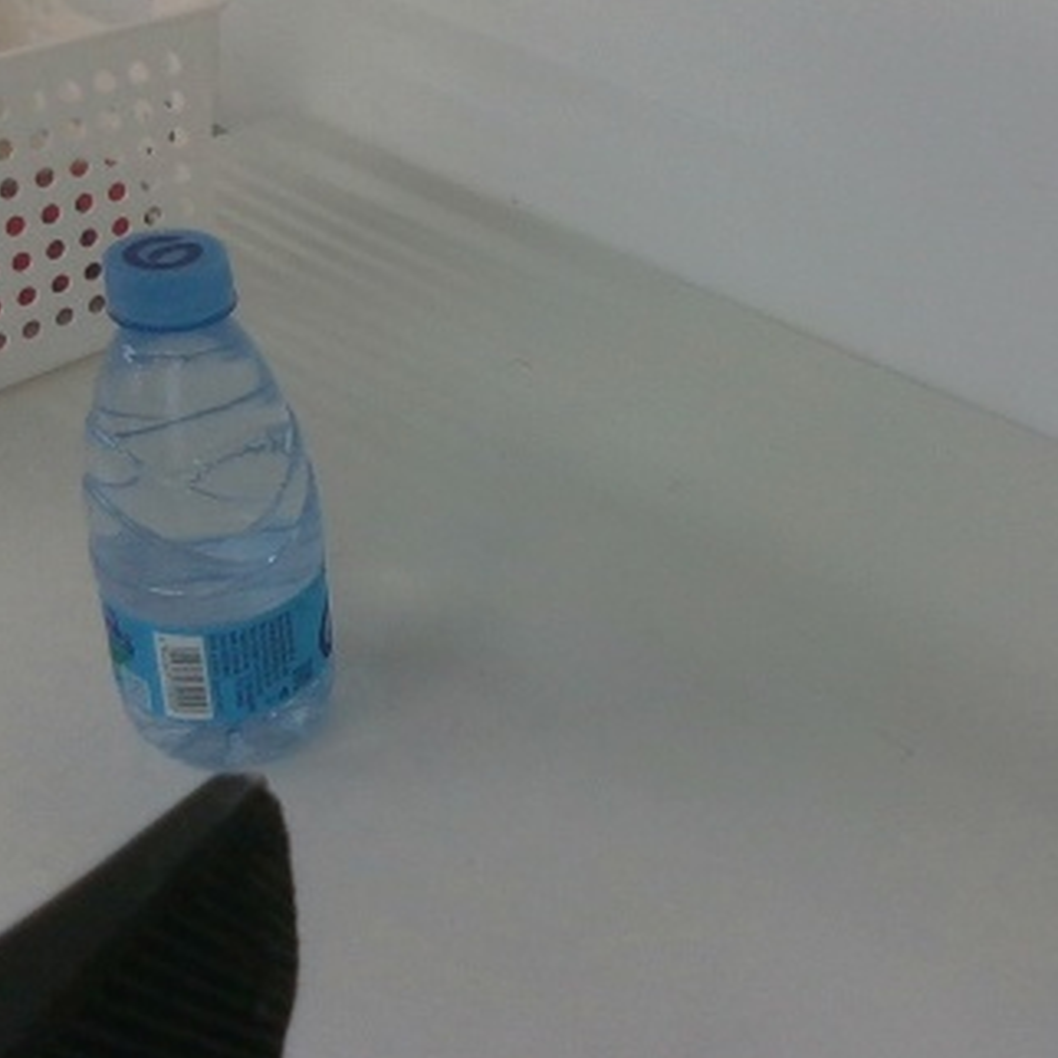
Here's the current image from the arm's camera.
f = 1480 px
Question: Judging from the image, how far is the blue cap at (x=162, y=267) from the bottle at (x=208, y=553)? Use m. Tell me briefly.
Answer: The blue cap at (x=162, y=267) and the bottle at (x=208, y=553) sit about 0.083 m from each other.

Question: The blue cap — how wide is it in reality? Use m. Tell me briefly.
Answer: The true width of the blue cap is 0.031 m.

